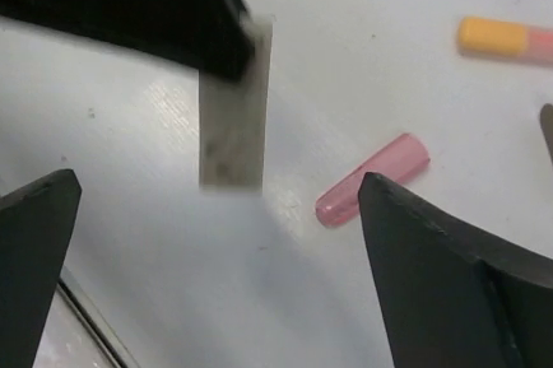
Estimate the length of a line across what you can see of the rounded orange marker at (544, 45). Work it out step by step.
True size ≈ 2.6 cm
Opposite edges: (542, 65), (547, 28)
Size in the image = √((547 − 542)² + (65 − 28)²) = 37 px
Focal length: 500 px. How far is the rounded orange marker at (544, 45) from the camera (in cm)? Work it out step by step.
Depth = focal length × true size ÷ size in the image = 500 × 2.6 ÷ 37 = 35.1 cm
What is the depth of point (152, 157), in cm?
36.5
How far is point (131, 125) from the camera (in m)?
0.38
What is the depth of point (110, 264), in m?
0.34
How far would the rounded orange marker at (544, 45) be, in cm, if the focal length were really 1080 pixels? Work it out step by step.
Depth = focal length × true size ÷ size in the image = 1080 × 2.6 ÷ 37 = 75.9 cm
